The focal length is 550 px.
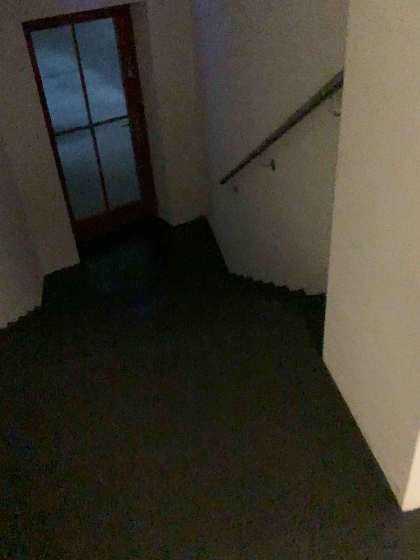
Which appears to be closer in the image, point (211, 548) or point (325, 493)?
point (211, 548)

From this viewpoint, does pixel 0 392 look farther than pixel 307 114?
No

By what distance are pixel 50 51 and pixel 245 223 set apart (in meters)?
2.22

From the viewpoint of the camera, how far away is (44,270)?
488 cm

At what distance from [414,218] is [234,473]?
88 centimetres

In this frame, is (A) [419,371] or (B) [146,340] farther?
(B) [146,340]

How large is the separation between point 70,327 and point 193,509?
1.29 metres

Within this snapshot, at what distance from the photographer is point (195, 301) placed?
3138 mm

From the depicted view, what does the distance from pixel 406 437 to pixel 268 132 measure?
6.35 ft

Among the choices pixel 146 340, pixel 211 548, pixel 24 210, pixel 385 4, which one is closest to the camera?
pixel 385 4

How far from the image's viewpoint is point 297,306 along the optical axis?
2.48 metres

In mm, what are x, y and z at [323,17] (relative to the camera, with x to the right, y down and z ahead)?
(405, -937, 1961)

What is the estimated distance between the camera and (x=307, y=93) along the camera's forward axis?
2250mm

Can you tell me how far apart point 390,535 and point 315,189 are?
1.43 meters

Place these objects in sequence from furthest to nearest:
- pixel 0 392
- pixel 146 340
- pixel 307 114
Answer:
pixel 307 114
pixel 146 340
pixel 0 392

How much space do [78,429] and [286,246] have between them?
5.33 ft

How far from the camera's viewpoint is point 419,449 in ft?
4.35

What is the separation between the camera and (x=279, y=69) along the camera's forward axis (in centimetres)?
253

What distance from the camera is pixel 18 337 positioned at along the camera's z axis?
8.39ft

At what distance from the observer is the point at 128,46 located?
4.60 metres

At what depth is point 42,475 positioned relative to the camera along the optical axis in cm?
159

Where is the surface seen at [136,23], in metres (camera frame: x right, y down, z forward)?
(-0.61, -2.10, 4.50)

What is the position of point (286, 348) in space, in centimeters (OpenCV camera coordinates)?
(27, 24, 196)
